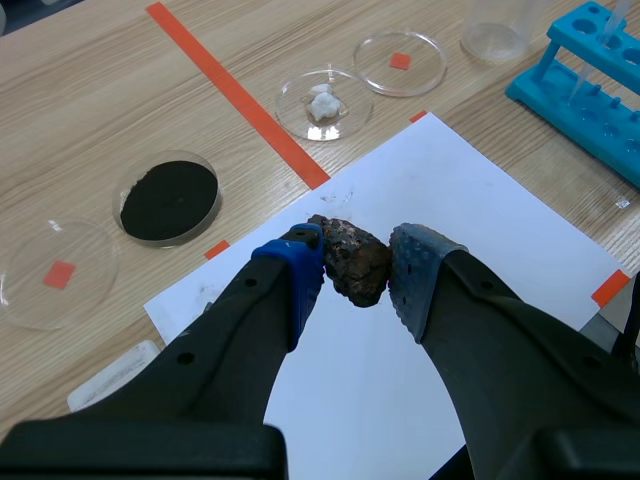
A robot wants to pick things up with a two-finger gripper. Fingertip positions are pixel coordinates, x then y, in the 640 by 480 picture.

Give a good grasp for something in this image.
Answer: [[308, 83], [340, 128]]

